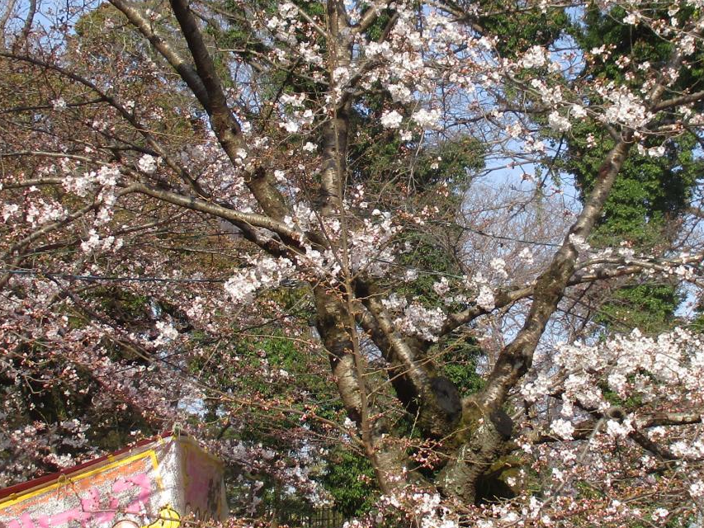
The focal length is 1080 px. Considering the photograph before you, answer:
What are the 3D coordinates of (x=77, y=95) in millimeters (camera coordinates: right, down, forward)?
(-2635, -1631, 10689)

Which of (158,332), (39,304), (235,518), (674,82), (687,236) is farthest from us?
(687,236)

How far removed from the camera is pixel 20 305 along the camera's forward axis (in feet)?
30.1

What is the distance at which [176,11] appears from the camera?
5554mm

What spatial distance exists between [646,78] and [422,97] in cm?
148

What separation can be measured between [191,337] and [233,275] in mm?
2174

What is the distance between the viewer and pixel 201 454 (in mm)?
7936

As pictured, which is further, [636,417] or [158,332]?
[158,332]

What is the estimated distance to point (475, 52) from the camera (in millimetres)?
7109

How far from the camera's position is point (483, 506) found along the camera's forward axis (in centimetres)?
523

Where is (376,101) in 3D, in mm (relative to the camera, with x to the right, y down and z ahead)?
(204, -1297, 8660)

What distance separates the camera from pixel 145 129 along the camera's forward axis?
21.1ft

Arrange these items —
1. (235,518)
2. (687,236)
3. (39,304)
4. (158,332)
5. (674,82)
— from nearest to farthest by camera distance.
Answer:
(235,518)
(674,82)
(39,304)
(158,332)
(687,236)

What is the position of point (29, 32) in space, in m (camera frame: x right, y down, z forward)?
(-2.71, -1.96, 9.40)

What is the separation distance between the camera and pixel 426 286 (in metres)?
10.3

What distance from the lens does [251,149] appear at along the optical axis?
591 centimetres

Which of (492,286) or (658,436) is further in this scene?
(492,286)

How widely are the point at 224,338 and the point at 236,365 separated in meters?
0.79

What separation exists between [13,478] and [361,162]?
5157mm

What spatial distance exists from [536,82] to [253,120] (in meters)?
2.68

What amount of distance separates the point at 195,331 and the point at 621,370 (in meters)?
4.46

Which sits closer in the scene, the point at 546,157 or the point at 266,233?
the point at 266,233

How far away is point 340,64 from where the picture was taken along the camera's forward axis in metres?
6.25
